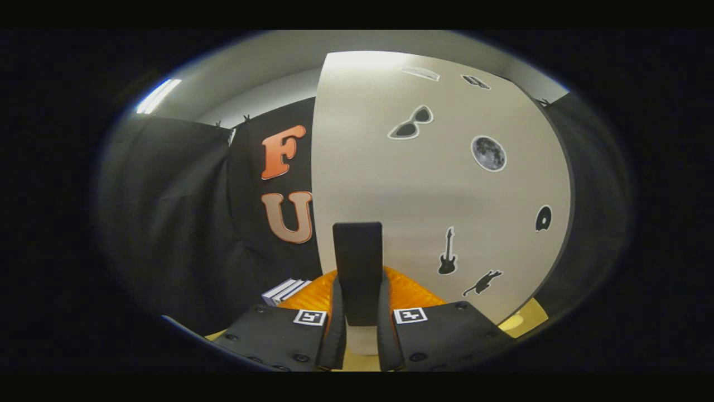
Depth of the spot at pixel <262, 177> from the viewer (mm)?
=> 1043 millimetres
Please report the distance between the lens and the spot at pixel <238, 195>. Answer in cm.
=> 110.1 centimetres
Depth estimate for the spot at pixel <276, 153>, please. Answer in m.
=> 1.015 metres
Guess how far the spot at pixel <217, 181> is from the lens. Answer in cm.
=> 108.1 centimetres
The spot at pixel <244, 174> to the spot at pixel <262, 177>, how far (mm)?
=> 217 millimetres
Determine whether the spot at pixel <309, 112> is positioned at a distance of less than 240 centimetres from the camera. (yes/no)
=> yes
